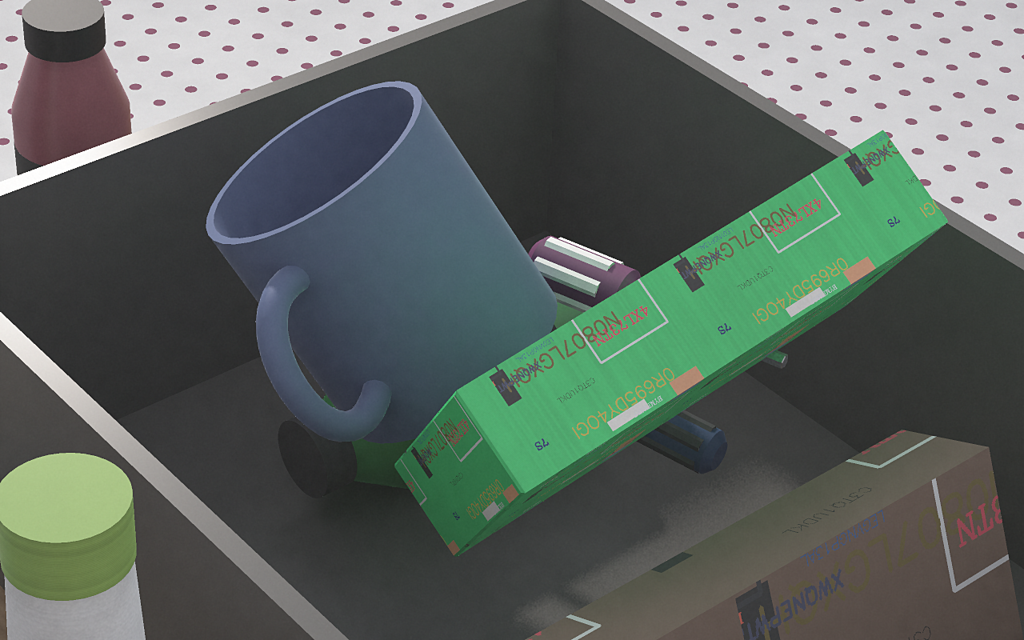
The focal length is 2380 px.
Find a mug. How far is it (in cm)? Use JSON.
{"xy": [376, 266], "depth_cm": 75.6}
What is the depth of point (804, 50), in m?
2.818
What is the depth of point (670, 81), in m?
0.913
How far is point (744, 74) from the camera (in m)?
2.767
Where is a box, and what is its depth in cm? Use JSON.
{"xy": [665, 342], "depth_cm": 70.8}
